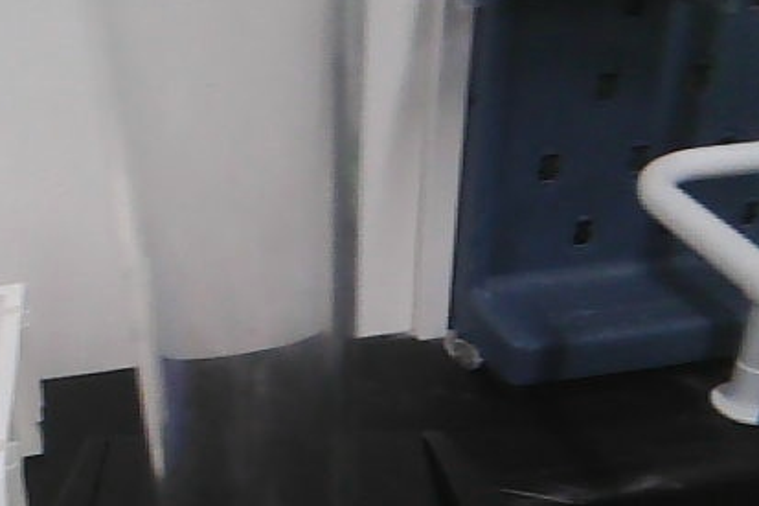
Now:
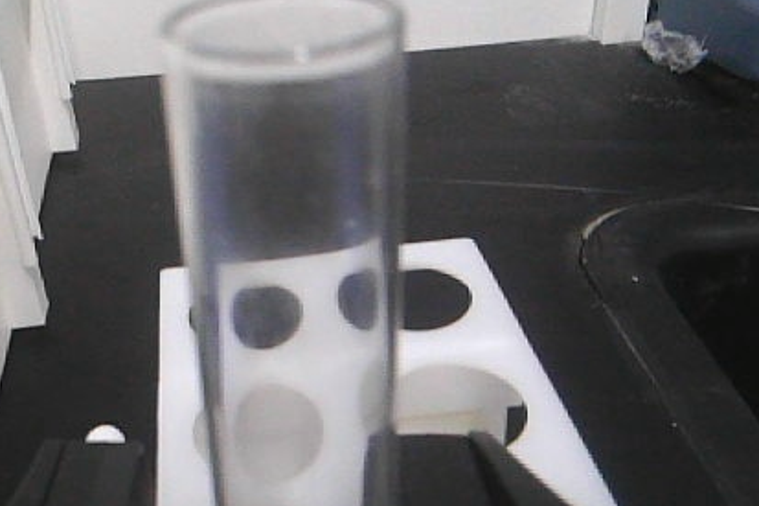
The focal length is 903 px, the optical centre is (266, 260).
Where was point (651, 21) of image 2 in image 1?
[449, 328]
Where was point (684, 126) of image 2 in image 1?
[469, 418]
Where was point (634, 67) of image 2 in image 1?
[439, 363]
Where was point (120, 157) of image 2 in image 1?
[75, 456]
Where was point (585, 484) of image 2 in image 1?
out of view
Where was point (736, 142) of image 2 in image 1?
[501, 433]
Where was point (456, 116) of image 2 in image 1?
hidden
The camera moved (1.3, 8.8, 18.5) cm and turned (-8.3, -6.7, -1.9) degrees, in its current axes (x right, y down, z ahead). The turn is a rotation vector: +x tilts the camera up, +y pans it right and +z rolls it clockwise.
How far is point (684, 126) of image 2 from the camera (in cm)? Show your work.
Same point in image 1: (469, 418)
Lens distortion: small
With the camera's turn undone = (469, 418) rotated by (8.3, 6.7, 1.9) degrees = (576, 297)
Disparity in y = 297 − 126 = 171 px
Pixels from centre = 297 − 260 = 37 px
Depth = (focal length × move down − pixels from centre × move ahead) / disparity = (903 × 8.8 − 37 × 18.5) / 171 = (7946.4 − 684.5) / 171 = 7261.9 / 171 = 42.5 cm
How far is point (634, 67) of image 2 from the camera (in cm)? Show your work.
Same point in image 1: (439, 363)
Lens distortion: small
With the camera's turn undone = (439, 363) rotated by (8.3, 6.7, 1.9) degrees = (549, 240)
Disparity in y = 240 − 67 = 173 px
Pixels from centre = 240 − 260 = -20 px
Depth = (focal length × move down − pixels from centre × move ahead) / disparity = (903 × 8.8 − (-20) × 18.5) / 173 = (7946.4 − (-370)) / 173 = 8316.4 / 173 = 48.1 cm
